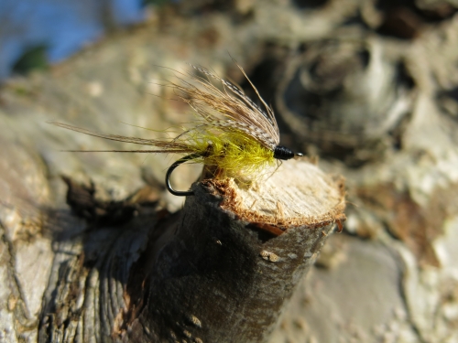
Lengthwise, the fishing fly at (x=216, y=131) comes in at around 3 cm.
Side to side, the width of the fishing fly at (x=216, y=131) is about 1 cm.
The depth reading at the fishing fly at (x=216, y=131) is 6 cm.
